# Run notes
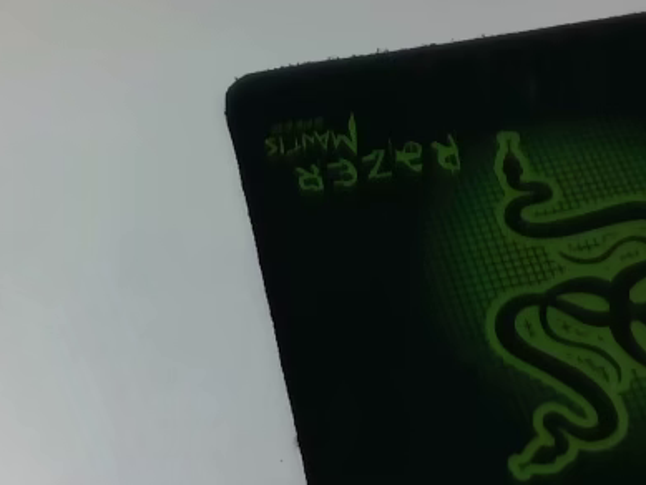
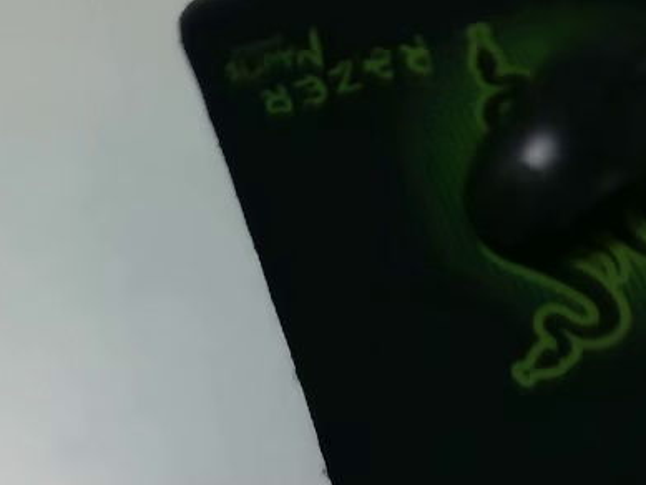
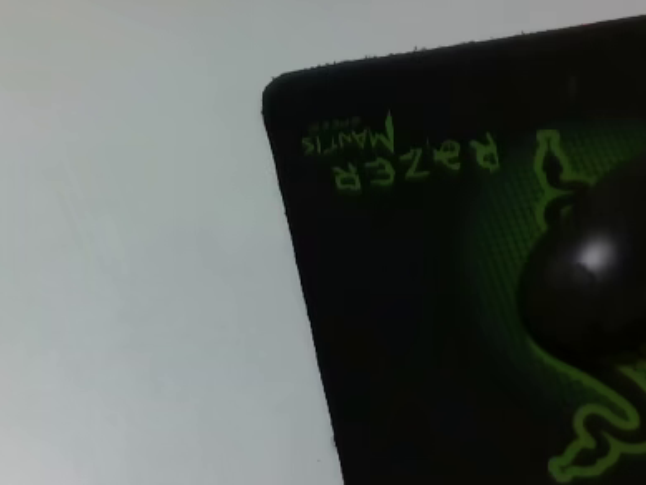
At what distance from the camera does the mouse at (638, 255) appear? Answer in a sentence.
The mouse at (638, 255) has a depth from the camera of 36.3cm.
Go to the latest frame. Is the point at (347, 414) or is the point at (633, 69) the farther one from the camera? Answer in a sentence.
Of the point at (347, 414) and the point at (633, 69), the one farther from the camera is the point at (633, 69).
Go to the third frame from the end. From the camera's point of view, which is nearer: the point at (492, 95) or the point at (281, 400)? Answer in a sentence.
Comparing the point at (492, 95) and the point at (281, 400), the smaller distance from the camera belongs to the point at (281, 400).
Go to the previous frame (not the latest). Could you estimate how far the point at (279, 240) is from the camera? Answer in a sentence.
The point at (279, 240) appears at a camera distance of 37.9cm.
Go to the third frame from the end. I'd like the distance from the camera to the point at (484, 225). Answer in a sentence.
The point at (484, 225) lies at roughly 41.5cm from the camera.
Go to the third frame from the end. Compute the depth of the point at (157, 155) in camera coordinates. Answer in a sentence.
From where the picture was taken, the point at (157, 155) is about 42.7cm away.
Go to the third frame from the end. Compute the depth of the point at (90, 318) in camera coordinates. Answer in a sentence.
The depth of the point at (90, 318) is 38.7cm.
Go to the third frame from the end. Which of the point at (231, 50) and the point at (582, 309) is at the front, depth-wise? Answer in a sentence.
Between the point at (231, 50) and the point at (582, 309), the one closer to the camera is the point at (582, 309).
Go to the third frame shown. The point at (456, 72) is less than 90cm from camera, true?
yep
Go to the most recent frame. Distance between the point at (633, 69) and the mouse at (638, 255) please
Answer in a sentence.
Taking depth into account, the point at (633, 69) and the mouse at (638, 255) are 12.6cm apart.
